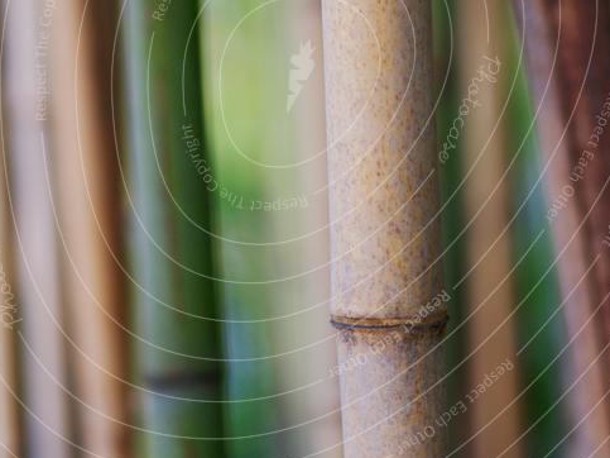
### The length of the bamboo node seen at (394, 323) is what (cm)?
4.5

